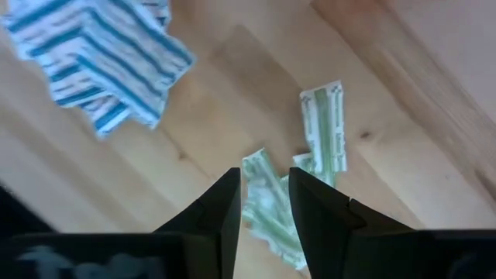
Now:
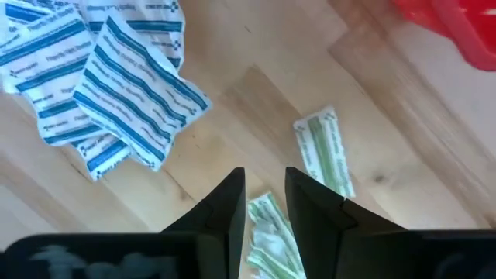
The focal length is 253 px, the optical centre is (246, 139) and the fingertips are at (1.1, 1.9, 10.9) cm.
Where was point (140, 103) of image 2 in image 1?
[134, 63]
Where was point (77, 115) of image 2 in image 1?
[81, 78]
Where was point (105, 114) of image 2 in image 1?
[105, 76]
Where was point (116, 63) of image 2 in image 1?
[110, 25]
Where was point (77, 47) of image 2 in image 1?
[76, 12]
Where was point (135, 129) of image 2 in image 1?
[133, 89]
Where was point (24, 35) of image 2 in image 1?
[31, 3]
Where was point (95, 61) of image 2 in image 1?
[92, 24]
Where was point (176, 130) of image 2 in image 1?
[167, 87]
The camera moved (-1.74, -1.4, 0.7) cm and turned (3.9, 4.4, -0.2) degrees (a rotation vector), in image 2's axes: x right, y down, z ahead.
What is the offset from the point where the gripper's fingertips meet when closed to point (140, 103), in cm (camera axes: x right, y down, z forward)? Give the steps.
In image 1: (134, 63)
Lens distortion: small
Corrected for the turn = (134, 63) rotated by (-3.9, -4.4, 0.2) degrees = (112, 79)
Shift in x = 112 - 140 = -28 px
Pixels from centre = 112 - 246 = -134 px
Depth = (focal length * move right - pixels from centre * move ahead) / shift = (253 * (-1.74) - (-134) * 0.7) / (-28) = (-440.22 - (-93.8)) / (-28) = -346.42 / (-28) = 12.4 cm
Right of the camera = (x - centre x) * depth / focal length = (140 - 246) * 12.4 / 253 = -5.2 cm
Down from the camera = (y - centre y) * depth / focal length = (103 - 139) * 12.4 / 253 = -1.8 cm
From the fingertips = (right, down, depth) - fingertips = (-5.2, -1.8, 12.4) - (1.1, 1.9, 10.9) = (-6.3, -3.7, 1.5) cm
Between the fingers? no
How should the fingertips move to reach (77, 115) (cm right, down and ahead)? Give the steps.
In image 1: (81, 78)
Lens distortion: small
Corrected for the turn = (81, 78) rotated by (-3.9, -4.4, 0.2) degrees = (55, 92)
Shift in y = 92 - 115 = -23 px
Pixels from centre = 92 - 139 = -47 px
Depth = (focal length * move down - pixels from centre * move ahead) / shift = (253 * (-1.4) - (-47) * 0.7) / (-23) = (-354.2 - (-32.9)) / (-23) = -321.3 / (-23) = 14.0 cm
Right of the camera ≈ -9.5 cm
Down from the camera ≈ -1.3 cm
From the fingertips = (right, down, depth) - fingertips = (-9.5, -1.3, 14.0) - (1.1, 1.9, 10.9) = (-10.6, -3.2, 3.1) cm
Between the fingers? no
